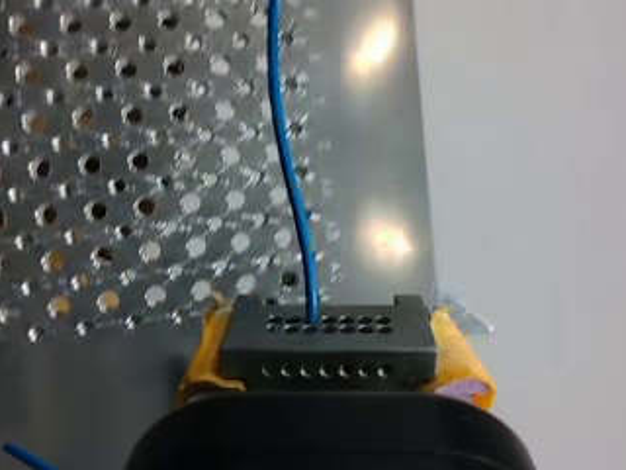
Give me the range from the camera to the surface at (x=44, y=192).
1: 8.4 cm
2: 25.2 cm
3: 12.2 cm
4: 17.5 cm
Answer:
2
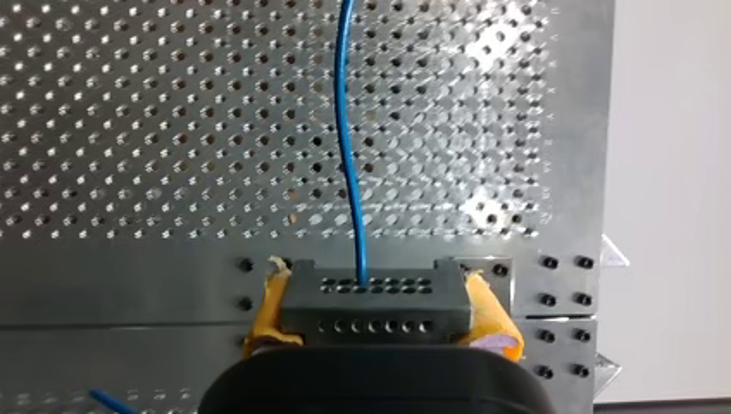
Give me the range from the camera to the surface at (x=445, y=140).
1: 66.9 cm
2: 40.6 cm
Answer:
2
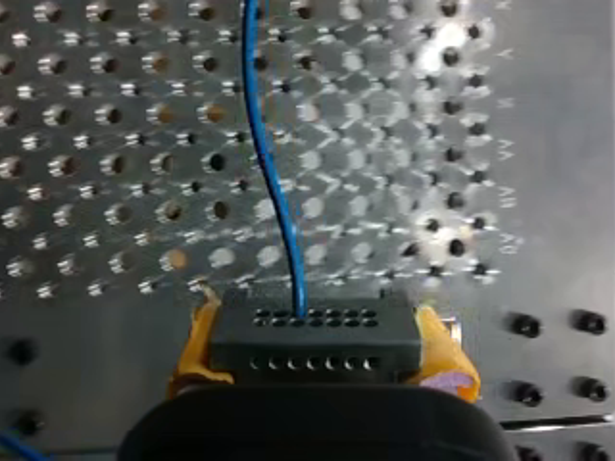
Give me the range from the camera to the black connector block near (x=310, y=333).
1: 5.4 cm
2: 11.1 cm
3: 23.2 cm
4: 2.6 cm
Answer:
2
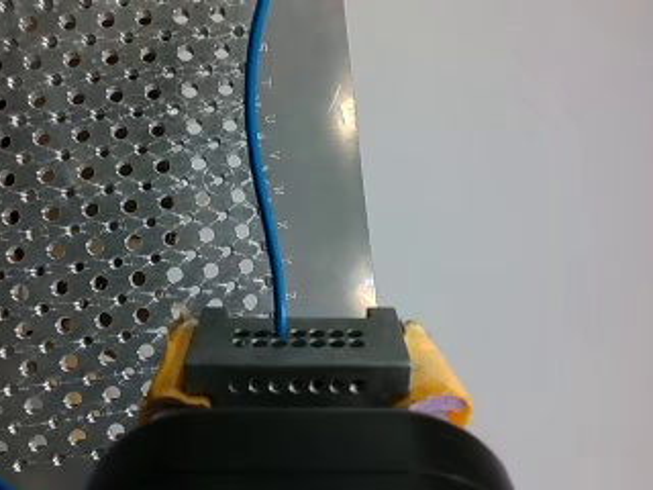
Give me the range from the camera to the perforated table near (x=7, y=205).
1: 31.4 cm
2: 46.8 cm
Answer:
1
